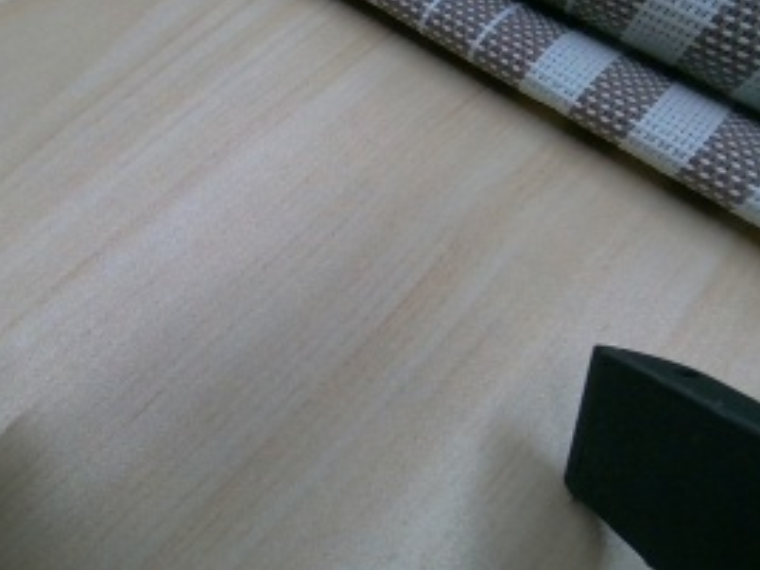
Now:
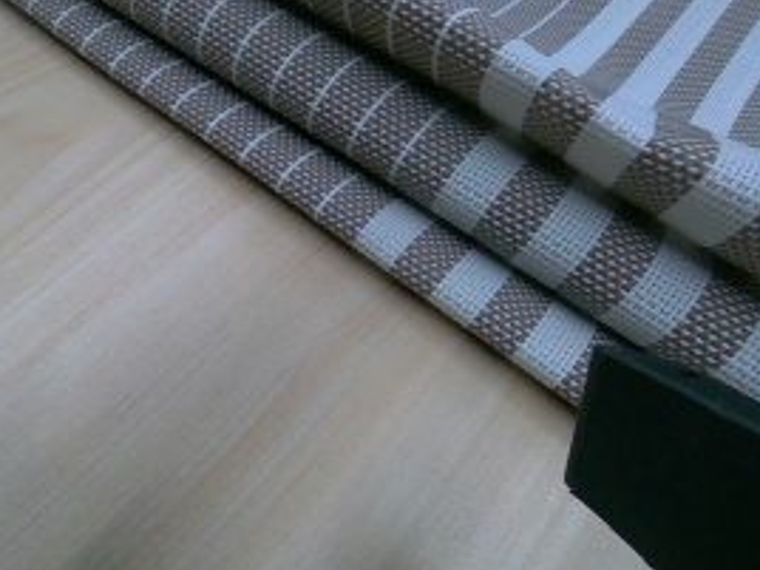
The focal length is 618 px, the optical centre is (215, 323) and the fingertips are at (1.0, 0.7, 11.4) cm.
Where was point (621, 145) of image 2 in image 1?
out of view
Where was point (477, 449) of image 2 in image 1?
[695, 320]
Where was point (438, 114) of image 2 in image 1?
out of view
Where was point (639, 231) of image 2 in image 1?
out of view
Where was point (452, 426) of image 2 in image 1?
[659, 294]
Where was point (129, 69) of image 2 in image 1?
out of view
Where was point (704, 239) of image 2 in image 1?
out of view
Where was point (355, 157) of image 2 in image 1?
out of view
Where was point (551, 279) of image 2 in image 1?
out of view
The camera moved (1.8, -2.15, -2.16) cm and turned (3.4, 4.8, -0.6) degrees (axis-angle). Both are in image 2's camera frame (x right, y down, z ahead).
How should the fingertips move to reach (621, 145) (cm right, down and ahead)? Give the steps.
Same point in image 1: out of view, so can't triangulate
Depth ≈ 12.1 cm
Right of the camera = (x - centre x) · depth / focal length = (621 - 215) · 12.1 / 618 = 7.9 cm
Down from the camera = (y - centre y) · depth / focal length = (145 - 323) · 12.1 / 618 = -3.5 cm
Offset = (right, down, depth) - fingertips = (7.9, -3.5, 12.1) - (1.0, 0.7, 11.4) = (6.9, -4.2, 0.7) cm
Between the fingers? no
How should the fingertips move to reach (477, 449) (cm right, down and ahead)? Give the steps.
Same point in image 1: (695, 320)
Lens distortion: small
Without the rotation = (695, 320) rotated by (-3.4, -4.8, 0.6) degrees = (617, 360)
Disparity in x = 617 - 477 = 140 px
Pixels from centre = 617 - 215 = 402 px
Depth = (focal length · move right - pixels from centre · move ahead) / disparity = (618 · 1.8 - 402 · (-2.16)) / 140 = (1112.4 - (-868.32)) / 140 = 1980.72 / 140 = 14.1 cm
Right of the camera = (x - centre x) · depth / focal length = (477 - 215) · 14.1 / 618 = 6.0 cm
Down from the camera = (y - centre y) · depth / focal length = (449 - 323) · 14.1 / 618 = 2.9 cm
Offset = (right, down, depth) - fingertips = (6.0, 2.9, 14.1) - (1.0, 0.7, 11.4) = (5.0, 2.2, 2.7) cm
Between the fingers? no
